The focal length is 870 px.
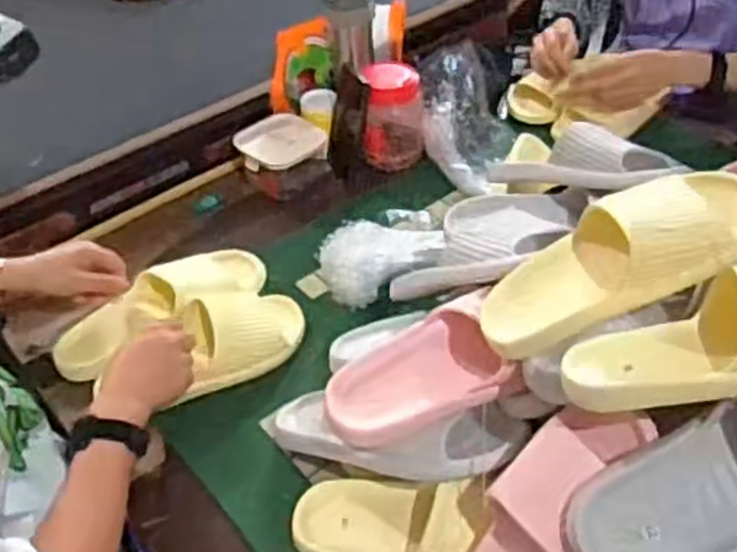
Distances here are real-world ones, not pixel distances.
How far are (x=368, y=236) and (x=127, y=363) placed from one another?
12.87 inches

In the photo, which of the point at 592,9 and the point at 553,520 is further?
the point at 592,9

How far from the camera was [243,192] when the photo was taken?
46.56 inches

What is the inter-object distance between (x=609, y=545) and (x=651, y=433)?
0.095m

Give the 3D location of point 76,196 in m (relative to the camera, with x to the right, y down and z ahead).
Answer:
(-0.376, -0.103, 1.141)

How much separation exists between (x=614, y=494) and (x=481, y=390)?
0.160 metres

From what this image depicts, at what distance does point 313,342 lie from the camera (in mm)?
987

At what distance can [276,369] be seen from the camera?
0.965 metres

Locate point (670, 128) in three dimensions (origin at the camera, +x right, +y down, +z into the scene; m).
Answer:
(0.424, -0.207, 1.198)

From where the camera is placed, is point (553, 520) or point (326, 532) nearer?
point (553, 520)

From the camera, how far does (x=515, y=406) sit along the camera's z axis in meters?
0.797

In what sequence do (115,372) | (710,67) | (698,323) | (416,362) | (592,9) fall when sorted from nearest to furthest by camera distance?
(698,323) < (416,362) < (115,372) < (710,67) < (592,9)

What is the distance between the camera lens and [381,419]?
0.756m

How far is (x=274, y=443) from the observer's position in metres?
0.902

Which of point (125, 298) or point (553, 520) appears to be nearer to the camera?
point (553, 520)

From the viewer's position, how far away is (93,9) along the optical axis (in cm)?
142.6

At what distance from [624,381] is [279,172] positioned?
2.208 feet

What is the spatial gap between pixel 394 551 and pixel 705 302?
0.350m

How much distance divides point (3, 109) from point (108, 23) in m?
0.215

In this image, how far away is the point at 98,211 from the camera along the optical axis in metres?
1.149

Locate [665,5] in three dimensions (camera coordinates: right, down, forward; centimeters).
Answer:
(44.9, -41.0, 128.4)

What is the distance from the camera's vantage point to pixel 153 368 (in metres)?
0.888

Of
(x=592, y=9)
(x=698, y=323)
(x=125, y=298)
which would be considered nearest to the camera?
(x=698, y=323)
